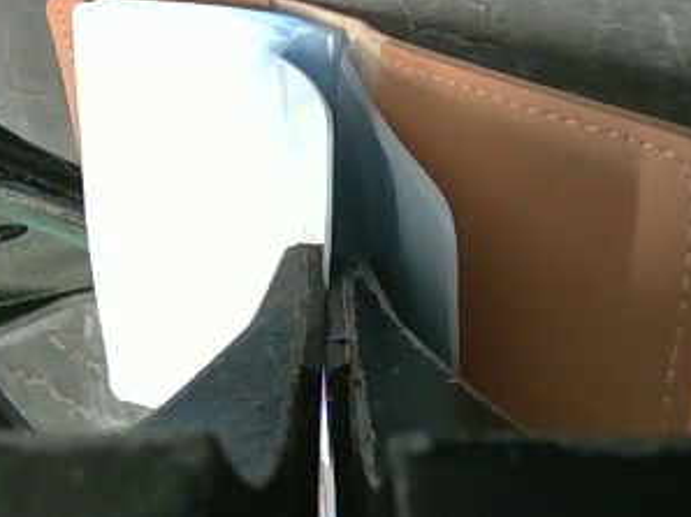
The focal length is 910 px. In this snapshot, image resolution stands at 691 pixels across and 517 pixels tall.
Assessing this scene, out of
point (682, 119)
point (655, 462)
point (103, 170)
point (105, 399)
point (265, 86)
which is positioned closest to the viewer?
point (655, 462)

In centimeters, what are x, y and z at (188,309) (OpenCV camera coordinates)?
(-3.3, 1.0, 19.5)

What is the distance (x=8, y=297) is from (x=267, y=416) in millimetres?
154

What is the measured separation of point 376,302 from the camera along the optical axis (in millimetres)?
119

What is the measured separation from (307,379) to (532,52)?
58mm

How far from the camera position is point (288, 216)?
16.8 cm

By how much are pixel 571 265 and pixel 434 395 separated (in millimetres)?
39

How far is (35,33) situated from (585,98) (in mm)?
200

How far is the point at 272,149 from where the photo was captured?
166mm

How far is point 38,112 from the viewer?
285mm

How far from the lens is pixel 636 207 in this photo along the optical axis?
109 mm

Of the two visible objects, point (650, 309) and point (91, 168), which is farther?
point (91, 168)

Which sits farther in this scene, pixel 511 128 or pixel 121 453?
pixel 511 128

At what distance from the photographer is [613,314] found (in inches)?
4.61

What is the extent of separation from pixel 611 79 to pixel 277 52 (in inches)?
2.61

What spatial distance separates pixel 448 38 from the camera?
0.135 meters

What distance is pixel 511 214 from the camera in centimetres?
12.6

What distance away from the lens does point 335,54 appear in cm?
15.0

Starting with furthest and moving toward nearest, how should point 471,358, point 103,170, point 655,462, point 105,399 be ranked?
point 105,399 → point 103,170 → point 471,358 → point 655,462

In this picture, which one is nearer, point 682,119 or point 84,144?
point 682,119

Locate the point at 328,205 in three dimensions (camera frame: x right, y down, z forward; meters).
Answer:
(-0.003, -0.009, 0.150)

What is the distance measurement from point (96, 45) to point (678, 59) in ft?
0.394

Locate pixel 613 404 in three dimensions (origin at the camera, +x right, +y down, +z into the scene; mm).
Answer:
(35, 19, 122)
